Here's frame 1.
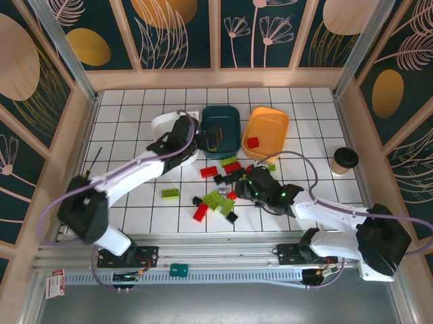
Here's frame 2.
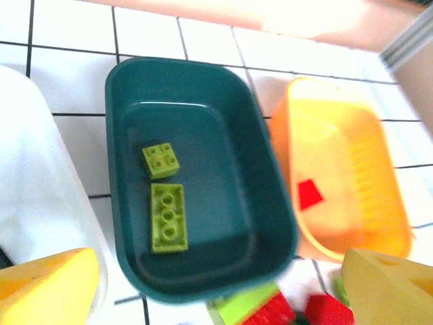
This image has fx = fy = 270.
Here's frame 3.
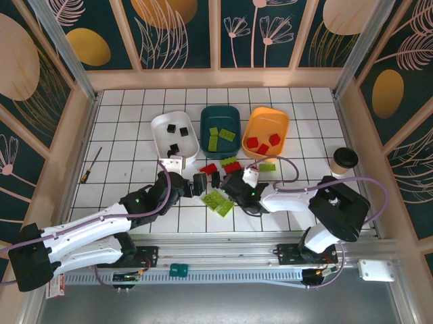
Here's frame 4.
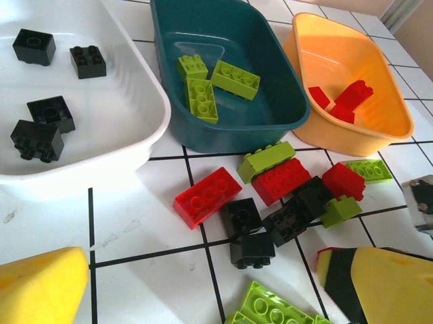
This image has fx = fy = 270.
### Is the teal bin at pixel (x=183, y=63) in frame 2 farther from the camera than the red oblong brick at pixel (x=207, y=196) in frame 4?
yep

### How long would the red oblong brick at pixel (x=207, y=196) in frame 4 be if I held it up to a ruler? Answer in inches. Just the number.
2.6

